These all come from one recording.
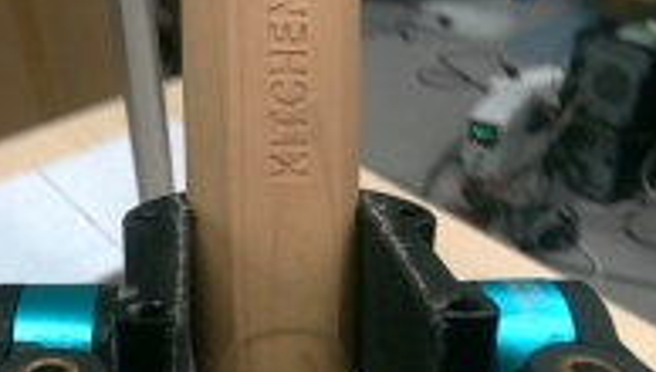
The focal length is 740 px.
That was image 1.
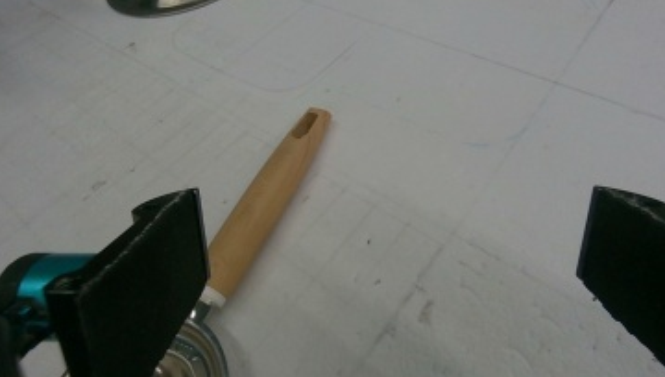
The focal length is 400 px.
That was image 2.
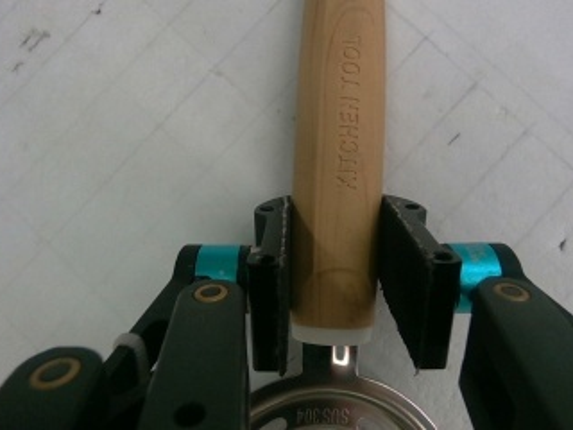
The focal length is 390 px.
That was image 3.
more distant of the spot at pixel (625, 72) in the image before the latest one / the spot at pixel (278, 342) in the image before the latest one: spot at pixel (625, 72) in the image before the latest one
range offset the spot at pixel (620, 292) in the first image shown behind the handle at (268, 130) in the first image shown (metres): 1.4
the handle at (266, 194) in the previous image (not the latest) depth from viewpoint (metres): 0.2
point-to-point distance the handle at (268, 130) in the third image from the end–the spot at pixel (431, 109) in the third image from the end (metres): 2.1
